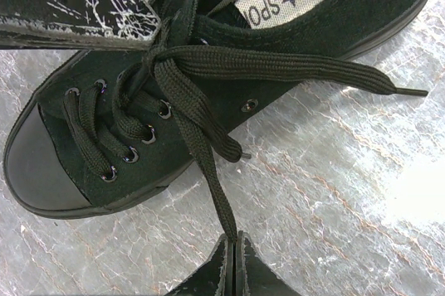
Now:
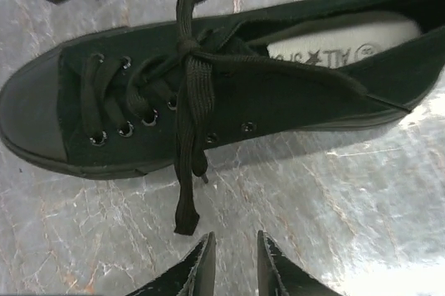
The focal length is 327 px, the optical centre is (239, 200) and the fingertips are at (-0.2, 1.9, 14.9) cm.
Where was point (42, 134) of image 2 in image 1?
[58, 190]
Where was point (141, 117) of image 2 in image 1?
[139, 137]
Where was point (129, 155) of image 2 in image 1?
[144, 177]
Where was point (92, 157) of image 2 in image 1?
[111, 193]
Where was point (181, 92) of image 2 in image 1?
[167, 99]
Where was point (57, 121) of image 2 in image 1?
[65, 172]
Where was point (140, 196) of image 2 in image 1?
[171, 207]
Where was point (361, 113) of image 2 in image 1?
[366, 35]
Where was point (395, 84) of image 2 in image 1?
out of view
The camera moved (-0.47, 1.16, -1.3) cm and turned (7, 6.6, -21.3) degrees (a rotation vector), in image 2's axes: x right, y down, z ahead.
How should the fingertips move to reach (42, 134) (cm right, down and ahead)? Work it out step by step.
Match in image 1: (58, 190)
Lens distortion: small
With the camera's turn undone = (58, 190) rotated by (-7, -6.6, 21.3) degrees = (18, 153)
Disparity in x = 18 - 42 = -24 px
Pixels from centre = 18 - 239 = -221 px
Depth = (focal length · move right - pixels from centre · move ahead) / disparity = (327 · (-0.47) - (-221) · (-1.3)) / (-24) = (-153.69 - 287.3) / (-24) = -440.99 / (-24) = 18.4 cm
Right of the camera = (x - centre x) · depth / focal length = (42 - 239) · 18.4 / 327 = -11.1 cm
Down from the camera = (y - centre y) · depth / focal length = (134 - 200) · 18.4 / 327 = -3.7 cm
Offset = (right, down, depth) - fingertips = (-11.1, -3.7, 18.4) - (-0.2, 1.9, 14.9) = (-10.9, -5.6, 3.5) cm
Would the fingertips close on that exact spot? no
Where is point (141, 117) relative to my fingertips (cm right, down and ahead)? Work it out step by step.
Match in image 1: (139, 137)
Lens distortion: small
With the camera's turn undone = (139, 137) rotated by (-7, -6.6, 21.3) degrees = (123, 136)
Disparity in y = 136 - 117 = 19 px
Pixels from centre = 136 - 200 = -64 px
Depth = (focal length · move down - pixels from centre · move ahead) / disparity = (327 · 1.16 - (-64) · (-1.3)) / 19 = (379.32 - 83.2) / 19 = 296.12 / 19 = 15.6 cm
Right of the camera = (x - centre x) · depth / focal length = (141 - 239) · 15.6 / 327 = -4.7 cm
Down from the camera = (y - centre y) · depth / focal length = (117 - 200) · 15.6 / 327 = -4.0 cm
Offset = (right, down, depth) - fingertips = (-4.7, -4.0, 15.6) - (-0.2, 1.9, 14.9) = (-4.5, -5.9, 0.7) cm
Would the fingertips close on that exact spot? no
